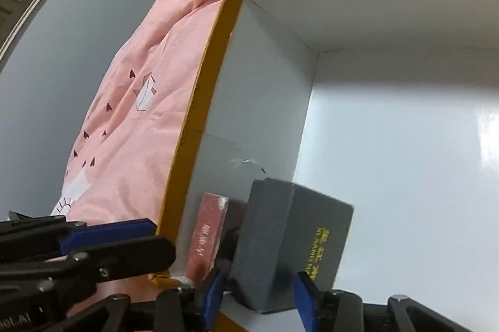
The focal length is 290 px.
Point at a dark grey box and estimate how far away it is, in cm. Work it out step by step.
Position in the image: (295, 229)
Opposite edges: (273, 311), (305, 187)
Apparent size = sqrt((305 - 273)**2 + (311 - 187)**2) = 128 px
Actual size ~ 7.0 cm
Distance from the camera = focal length * actual size / apparent size = 290 * 7.0 / 128 = 15.9 cm
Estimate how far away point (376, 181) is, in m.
0.20
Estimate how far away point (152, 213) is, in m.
0.22
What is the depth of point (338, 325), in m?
0.08
